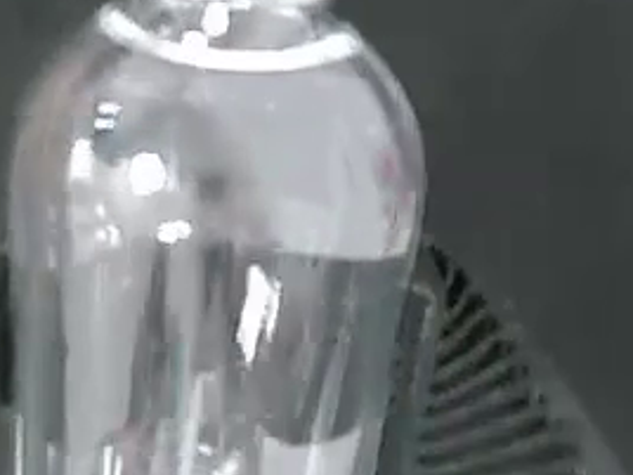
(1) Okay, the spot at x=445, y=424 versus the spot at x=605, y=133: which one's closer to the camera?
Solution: The spot at x=445, y=424
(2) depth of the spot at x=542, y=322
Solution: 20.2 cm
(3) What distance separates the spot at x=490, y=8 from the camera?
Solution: 19.7 cm
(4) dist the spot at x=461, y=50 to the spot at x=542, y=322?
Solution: 5.1 cm
